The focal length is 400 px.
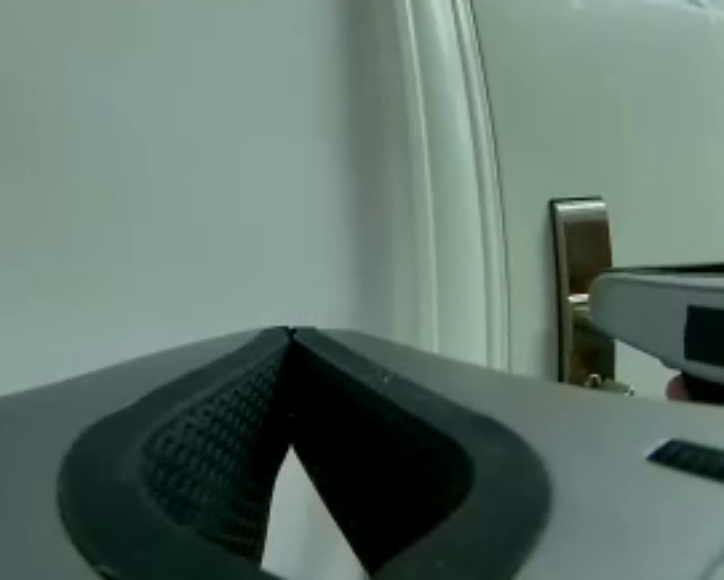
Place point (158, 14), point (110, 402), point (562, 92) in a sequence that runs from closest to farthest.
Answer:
point (110, 402)
point (158, 14)
point (562, 92)

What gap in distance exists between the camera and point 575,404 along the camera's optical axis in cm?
8.2

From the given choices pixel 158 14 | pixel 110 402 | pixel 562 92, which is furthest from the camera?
pixel 562 92

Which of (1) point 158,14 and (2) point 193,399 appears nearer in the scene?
(2) point 193,399

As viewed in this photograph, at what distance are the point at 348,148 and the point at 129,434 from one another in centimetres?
35.4

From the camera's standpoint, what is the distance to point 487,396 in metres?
0.086

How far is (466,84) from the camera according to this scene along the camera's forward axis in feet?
1.287

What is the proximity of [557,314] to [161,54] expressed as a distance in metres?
0.504

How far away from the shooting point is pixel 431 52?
369 mm

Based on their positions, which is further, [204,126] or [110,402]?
[204,126]

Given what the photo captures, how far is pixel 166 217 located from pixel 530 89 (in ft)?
1.377

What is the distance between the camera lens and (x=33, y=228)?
1.071ft

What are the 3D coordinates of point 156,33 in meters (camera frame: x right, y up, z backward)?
(-0.216, 0.260, -0.326)

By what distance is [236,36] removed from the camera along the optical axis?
1.128 ft

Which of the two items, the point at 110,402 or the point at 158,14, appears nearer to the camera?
the point at 110,402

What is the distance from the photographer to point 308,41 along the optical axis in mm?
360

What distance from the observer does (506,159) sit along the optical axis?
41.4cm

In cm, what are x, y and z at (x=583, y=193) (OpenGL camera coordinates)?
(25.4, 9.3, -43.7)

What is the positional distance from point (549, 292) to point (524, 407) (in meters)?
0.390

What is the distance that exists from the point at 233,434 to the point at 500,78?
0.450 metres

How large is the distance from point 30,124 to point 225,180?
0.756 feet

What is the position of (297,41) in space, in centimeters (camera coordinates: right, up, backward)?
(-6.1, 25.3, -35.7)

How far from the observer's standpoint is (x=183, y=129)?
344 mm
